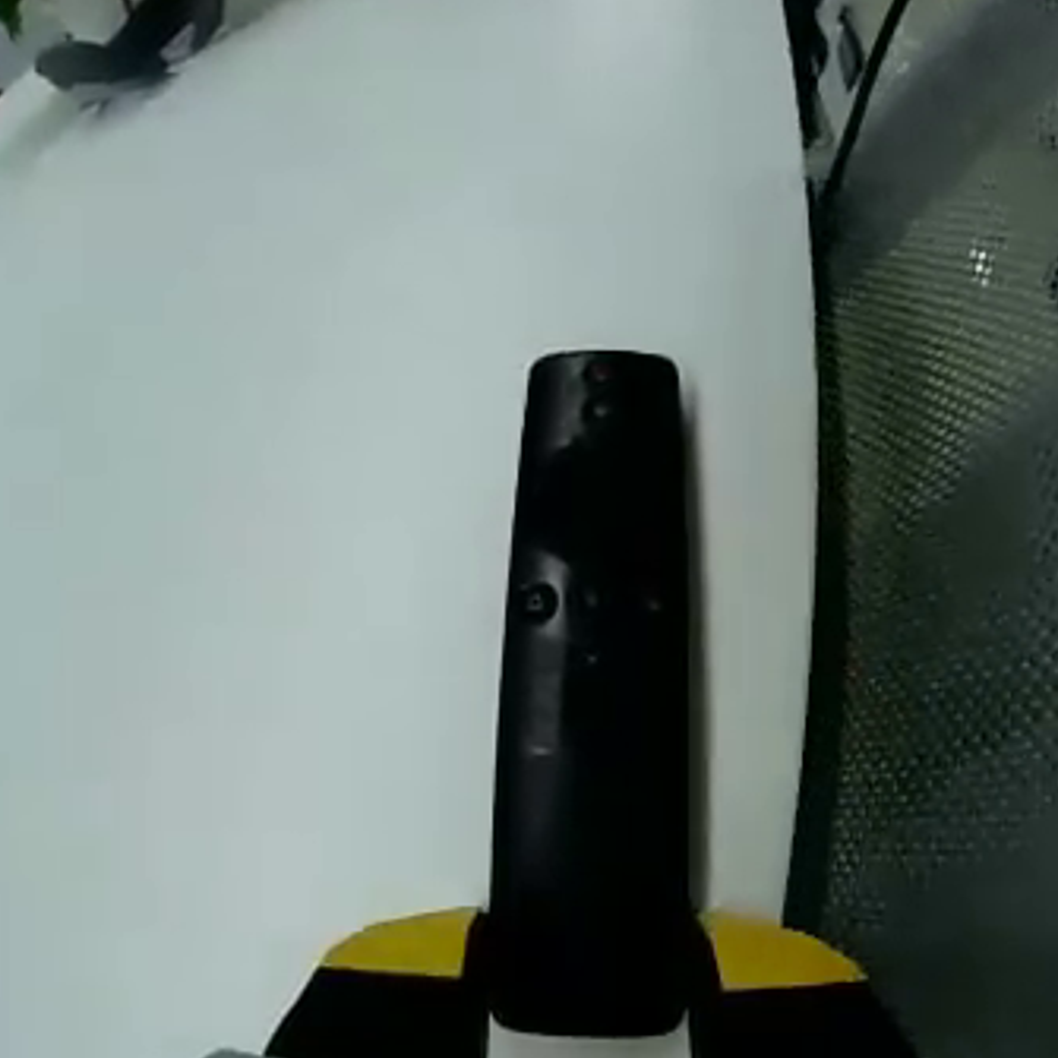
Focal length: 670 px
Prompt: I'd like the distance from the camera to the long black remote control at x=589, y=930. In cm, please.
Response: 10.6

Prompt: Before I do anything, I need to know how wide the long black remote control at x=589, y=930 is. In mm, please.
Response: 35

